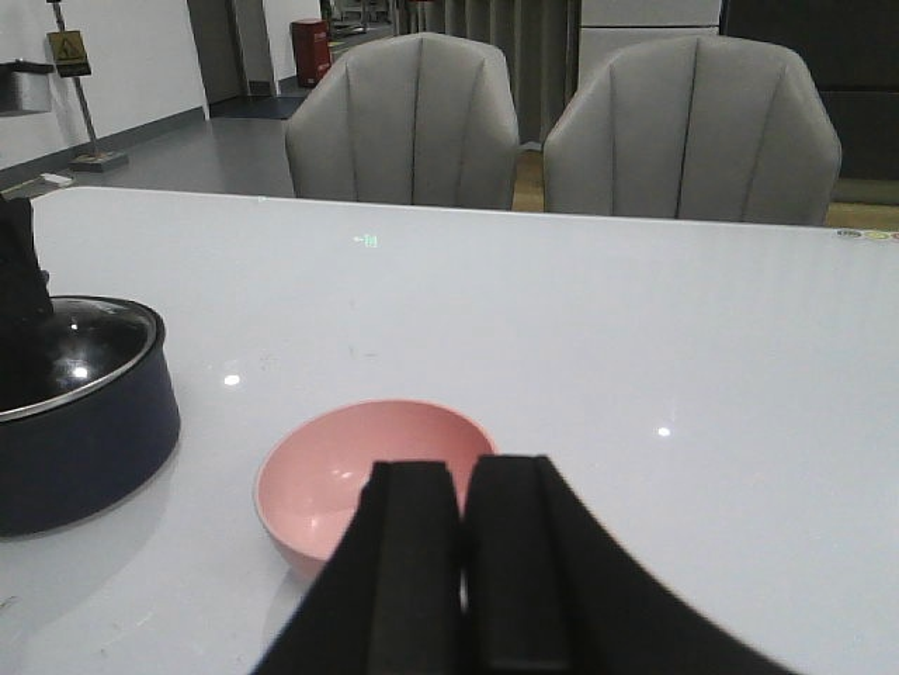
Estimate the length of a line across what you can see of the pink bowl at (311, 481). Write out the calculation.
Real size ≈ 13.0 cm
Edge pixels: (263, 521), (471, 421)
Apparent size = √((471 - 263)² + (521 - 421)²) = 231 px
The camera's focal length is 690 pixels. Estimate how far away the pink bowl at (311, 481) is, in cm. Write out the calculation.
Depth = focal length · real size / apparent size = 690 · 13.0 / 231 = 38.8 cm
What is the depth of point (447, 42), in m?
1.39
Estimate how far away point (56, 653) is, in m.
0.35
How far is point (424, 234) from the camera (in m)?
0.87
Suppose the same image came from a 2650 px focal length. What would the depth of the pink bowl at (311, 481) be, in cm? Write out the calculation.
Depth = focal length · real size / apparent size = 2650 · 13.0 / 231 = 149.1 cm
